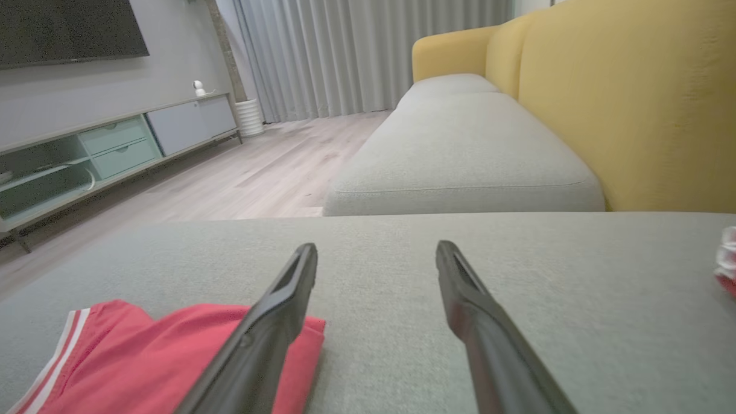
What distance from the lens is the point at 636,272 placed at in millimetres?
243

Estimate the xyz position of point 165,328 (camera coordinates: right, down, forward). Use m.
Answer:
(-0.145, 0.087, 0.207)

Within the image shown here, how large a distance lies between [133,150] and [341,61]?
7.857 ft

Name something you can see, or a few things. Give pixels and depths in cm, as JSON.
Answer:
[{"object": "media cabinet", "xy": [95, 149], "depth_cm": 180.3}]

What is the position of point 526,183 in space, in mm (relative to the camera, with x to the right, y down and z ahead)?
(292, -43, 545)

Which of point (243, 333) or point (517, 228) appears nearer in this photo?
point (243, 333)

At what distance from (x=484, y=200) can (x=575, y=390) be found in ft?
1.388

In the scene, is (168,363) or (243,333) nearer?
(243,333)

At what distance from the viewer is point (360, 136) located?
2.644 m

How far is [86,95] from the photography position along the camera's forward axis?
197.9 centimetres

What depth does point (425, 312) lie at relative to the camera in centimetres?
23.3

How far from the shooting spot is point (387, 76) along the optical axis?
11.755ft

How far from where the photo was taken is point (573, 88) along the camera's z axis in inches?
29.41

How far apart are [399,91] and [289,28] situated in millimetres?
1436

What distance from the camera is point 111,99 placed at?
2.138m

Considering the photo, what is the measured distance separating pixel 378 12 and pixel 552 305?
3.770 meters

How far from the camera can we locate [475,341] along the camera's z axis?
0.071 m

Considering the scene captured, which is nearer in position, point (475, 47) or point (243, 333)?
point (243, 333)
